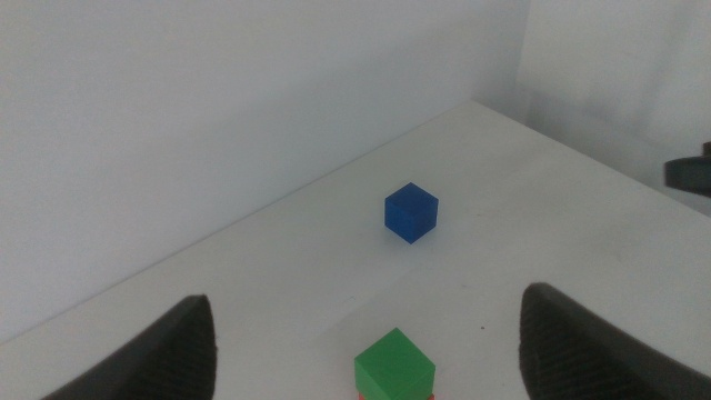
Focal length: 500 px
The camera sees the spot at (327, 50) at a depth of 66.1 cm.
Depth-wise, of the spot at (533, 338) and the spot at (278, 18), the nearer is the spot at (533, 338).
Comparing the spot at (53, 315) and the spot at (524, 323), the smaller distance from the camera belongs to the spot at (524, 323).
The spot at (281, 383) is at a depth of 54.9 cm.
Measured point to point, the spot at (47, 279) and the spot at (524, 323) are 61.3 cm apart.
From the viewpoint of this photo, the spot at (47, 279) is 57.8 cm away.
